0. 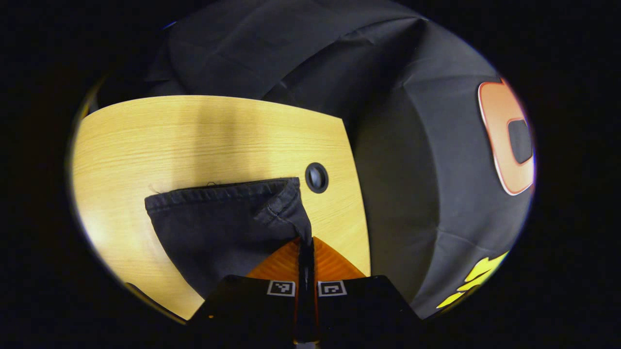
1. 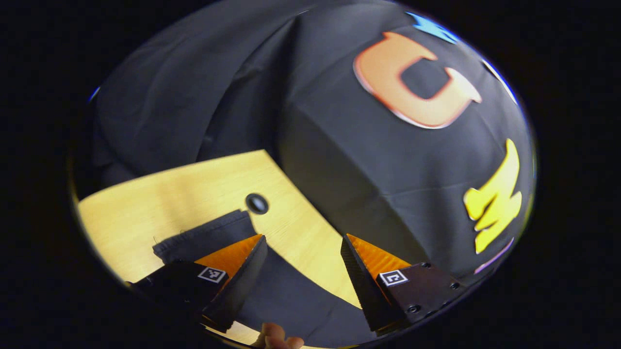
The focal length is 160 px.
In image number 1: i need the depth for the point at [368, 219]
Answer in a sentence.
The depth of the point at [368, 219] is 35.4 centimeters.

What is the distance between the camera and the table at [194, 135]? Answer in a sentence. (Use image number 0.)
The camera sees the table at [194, 135] at a depth of 13.6 centimeters.

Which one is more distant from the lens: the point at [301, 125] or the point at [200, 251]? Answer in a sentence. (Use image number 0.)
Of the point at [301, 125] and the point at [200, 251], the more remote from the camera is the point at [301, 125].

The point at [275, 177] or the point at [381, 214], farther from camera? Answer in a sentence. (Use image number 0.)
Of the point at [275, 177] and the point at [381, 214], the camera is farther from the point at [381, 214].

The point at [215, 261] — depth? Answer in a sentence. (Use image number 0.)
The distance from the camera to the point at [215, 261] is 11.5 centimeters.

